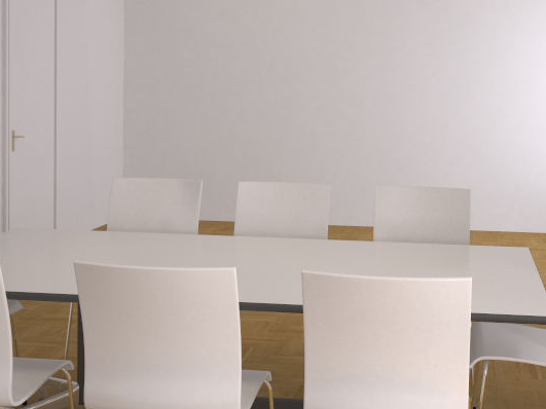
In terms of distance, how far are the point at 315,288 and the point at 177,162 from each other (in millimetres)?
6876

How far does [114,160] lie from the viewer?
363 inches

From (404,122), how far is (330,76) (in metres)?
0.86

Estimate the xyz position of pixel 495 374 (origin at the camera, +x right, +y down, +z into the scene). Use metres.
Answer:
(1.11, 0.85, 4.56)

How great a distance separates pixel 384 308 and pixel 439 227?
201cm

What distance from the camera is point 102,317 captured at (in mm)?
2752

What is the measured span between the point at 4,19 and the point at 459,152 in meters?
4.30

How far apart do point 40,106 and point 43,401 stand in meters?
4.18

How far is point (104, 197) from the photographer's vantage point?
9.03 meters

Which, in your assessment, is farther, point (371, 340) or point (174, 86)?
point (174, 86)

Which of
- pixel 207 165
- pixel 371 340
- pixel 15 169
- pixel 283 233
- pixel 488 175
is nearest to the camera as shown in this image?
pixel 371 340

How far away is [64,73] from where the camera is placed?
26.2ft

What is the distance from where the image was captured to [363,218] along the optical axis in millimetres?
9017

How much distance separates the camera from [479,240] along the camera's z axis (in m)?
8.24

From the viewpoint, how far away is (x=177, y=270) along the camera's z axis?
2605mm

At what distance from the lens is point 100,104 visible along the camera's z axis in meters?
8.79

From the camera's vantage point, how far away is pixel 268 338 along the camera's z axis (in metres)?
5.21

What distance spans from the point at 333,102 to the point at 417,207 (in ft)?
14.9

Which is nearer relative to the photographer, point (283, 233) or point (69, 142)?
point (283, 233)

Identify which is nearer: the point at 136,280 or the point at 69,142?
the point at 136,280

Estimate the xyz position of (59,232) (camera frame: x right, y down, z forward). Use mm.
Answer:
(-982, 124, 4369)

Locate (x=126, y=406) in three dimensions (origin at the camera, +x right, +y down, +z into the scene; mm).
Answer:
(-420, 585, 2783)

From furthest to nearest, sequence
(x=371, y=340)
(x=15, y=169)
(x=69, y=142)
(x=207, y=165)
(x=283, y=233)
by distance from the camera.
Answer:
(x=207, y=165) → (x=69, y=142) → (x=15, y=169) → (x=283, y=233) → (x=371, y=340)
